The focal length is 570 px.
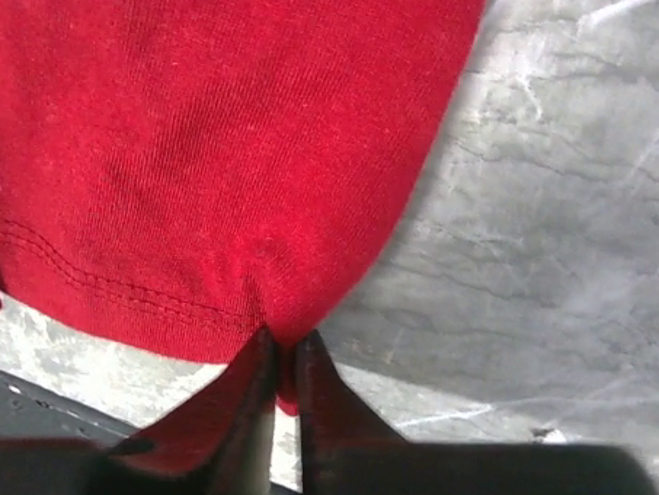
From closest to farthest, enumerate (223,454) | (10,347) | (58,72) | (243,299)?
(223,454)
(58,72)
(243,299)
(10,347)

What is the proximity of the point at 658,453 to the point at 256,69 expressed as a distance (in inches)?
4.95

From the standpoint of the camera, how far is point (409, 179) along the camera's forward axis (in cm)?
11.1

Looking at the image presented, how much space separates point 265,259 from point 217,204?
0.64 inches

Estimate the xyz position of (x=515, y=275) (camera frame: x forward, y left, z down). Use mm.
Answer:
(119, -38, 6)

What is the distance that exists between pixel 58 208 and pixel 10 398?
12.7 centimetres

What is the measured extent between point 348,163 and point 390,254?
0.083 feet

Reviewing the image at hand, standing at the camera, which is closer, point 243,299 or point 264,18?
point 264,18

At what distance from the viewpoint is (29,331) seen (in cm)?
19.2

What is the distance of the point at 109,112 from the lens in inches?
4.66

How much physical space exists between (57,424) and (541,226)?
20.2cm

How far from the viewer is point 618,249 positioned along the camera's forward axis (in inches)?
4.28

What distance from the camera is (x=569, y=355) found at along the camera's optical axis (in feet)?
0.416

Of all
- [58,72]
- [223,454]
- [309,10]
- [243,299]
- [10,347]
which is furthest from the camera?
[10,347]

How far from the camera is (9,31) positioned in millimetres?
115

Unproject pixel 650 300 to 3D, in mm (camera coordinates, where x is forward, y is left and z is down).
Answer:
(113, -63, 10)

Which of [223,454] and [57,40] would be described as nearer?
[223,454]

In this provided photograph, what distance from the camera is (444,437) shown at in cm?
15.6

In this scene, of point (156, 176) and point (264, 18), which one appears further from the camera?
point (156, 176)

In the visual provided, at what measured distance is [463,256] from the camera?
120 millimetres

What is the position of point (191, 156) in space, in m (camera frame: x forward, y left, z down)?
(0.120, 0.029, -0.019)

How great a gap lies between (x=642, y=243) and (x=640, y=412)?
0.152ft

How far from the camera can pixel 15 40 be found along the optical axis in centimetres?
11.6
